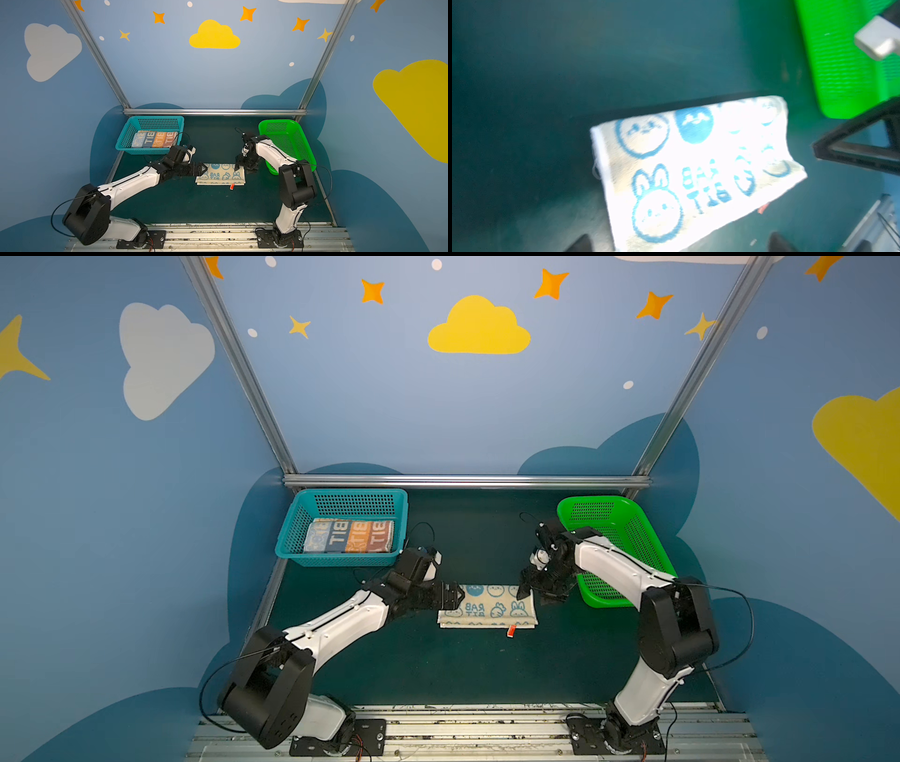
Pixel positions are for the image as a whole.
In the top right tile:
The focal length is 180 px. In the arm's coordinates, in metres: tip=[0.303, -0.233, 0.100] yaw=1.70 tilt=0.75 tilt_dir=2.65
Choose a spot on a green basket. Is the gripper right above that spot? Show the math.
Green basket: pixel (838, 43)
Spot straight below the gripper: (637, 197)
Error right in the image ≈ 0.299 m
Error up in the image ≈ 0.194 m
Image right, in the arm's axes = (cos(yaw), sin(yaw)) = (cos(1.70), sin(1.70)) = (-0.129, 0.992)
Image up, in the arm's axes = (-sin(yaw), cos(yaw)) = (-0.992, -0.129)
Move = error right × image right + error up × image up = 0.299 × (-0.129, 0.992) + 0.194 × (-0.992, -0.129) = (-0.231, 0.272) m
Goal = tip + move = (0.303, -0.233) + (-0.231, 0.272) = (0.072, 0.039) m
Length of the move = √((-0.231)² + 0.272²) = 0.357 m
Lined up (within 0.02 m)? 0.357 ≥ 0.02, so no
